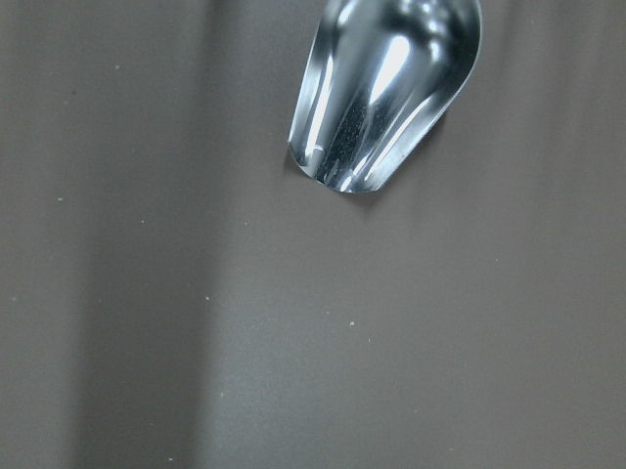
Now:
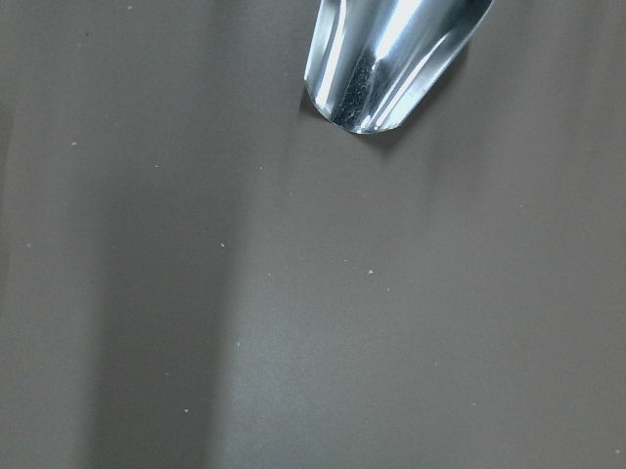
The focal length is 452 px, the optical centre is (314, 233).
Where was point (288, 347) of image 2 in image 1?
[270, 398]
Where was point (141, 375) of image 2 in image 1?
[124, 427]
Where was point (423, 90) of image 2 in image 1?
[402, 153]
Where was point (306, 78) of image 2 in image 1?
[290, 139]
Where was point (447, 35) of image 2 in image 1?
[426, 101]
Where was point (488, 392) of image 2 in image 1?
[466, 440]
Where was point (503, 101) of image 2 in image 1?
[479, 160]
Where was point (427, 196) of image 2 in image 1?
[407, 251]
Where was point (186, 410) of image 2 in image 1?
[169, 462]
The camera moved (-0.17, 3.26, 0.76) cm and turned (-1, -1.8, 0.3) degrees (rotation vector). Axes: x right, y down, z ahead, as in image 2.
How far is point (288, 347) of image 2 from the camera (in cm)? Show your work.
In image 1: (270, 398)
Lens distortion: small
With the camera's turn undone = (270, 398) rotated by (1, 1.8, -0.3) degrees = (285, 389)
Parallax in y = 389 - 347 = 42 px
Pixels from centre = 389 - 233 = 156 px
Depth = (focal length × move down - pixels from centre × move ahead) / parallax = (452 × 3.26 - 156 × 0.76) / 42 = (1473.52 - 118.56) / 42 = 1354.96 / 42 = 32.3 cm
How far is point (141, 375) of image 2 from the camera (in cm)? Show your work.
In image 1: (124, 427)
Lens distortion: small
With the camera's turn undone = (124, 427) rotated by (1, 1.8, -0.3) degrees = (143, 416)
Parallax in y = 416 - 375 = 41 px
Pixels from centre = 416 - 233 = 183 px
Depth = (focal length × move down - pixels from centre × move ahead) / parallax = (452 × 3.26 - 183 × 0.76) / 41 = (1473.52 - 139.08) / 41 = 1334.44 / 41 = 32.5 cm
